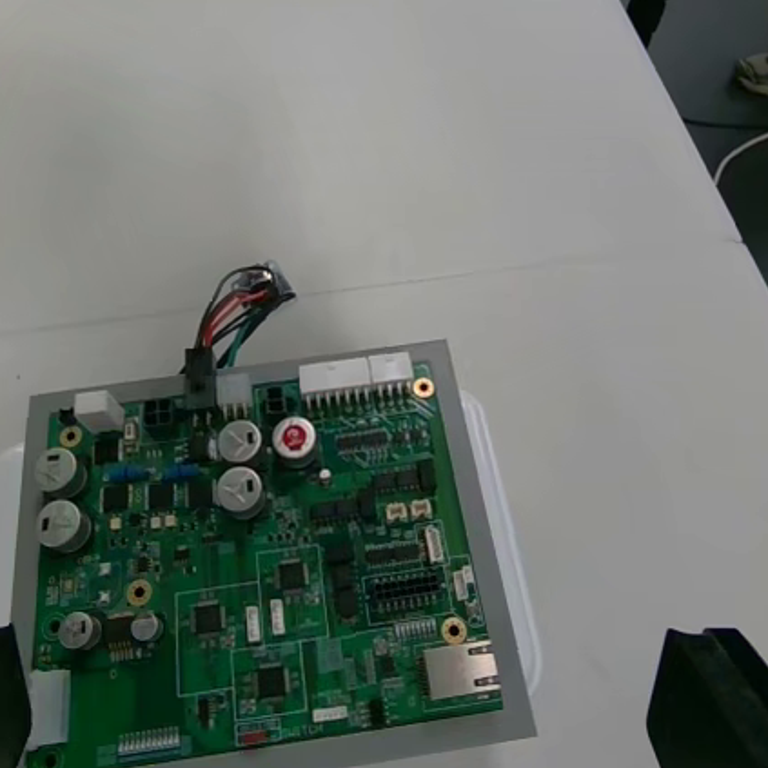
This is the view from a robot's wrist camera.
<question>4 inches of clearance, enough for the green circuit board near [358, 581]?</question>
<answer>no</answer>
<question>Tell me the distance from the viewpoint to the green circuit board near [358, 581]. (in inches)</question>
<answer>11.0 inches from the camera.</answer>
